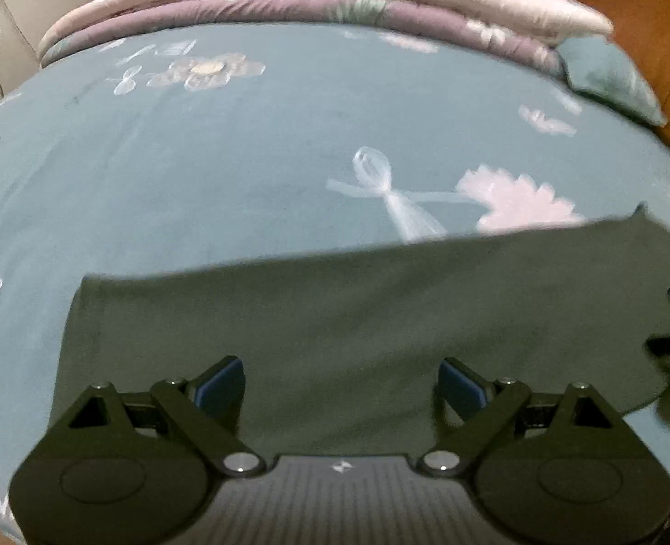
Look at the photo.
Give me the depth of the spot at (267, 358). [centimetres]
16.0 centimetres
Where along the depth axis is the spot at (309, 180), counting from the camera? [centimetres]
25.8 centimetres
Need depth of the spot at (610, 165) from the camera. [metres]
0.401 metres
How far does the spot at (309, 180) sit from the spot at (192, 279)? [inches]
4.9 inches
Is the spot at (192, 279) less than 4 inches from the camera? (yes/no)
no
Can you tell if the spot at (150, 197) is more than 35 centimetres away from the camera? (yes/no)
no
